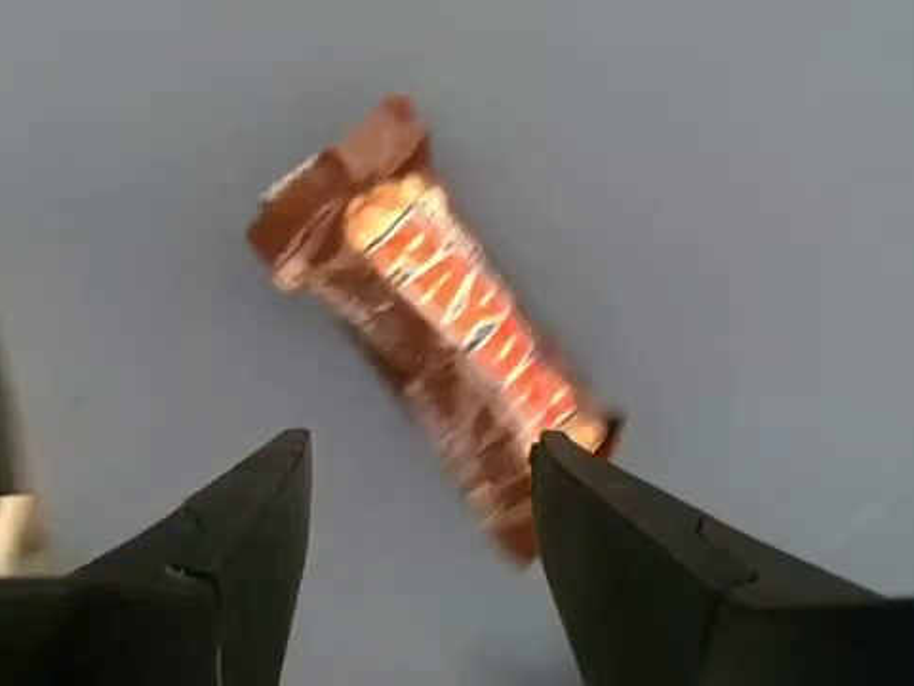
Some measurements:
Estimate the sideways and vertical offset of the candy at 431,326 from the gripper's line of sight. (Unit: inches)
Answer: Go 0.1 inches right and 0.6 inches up.
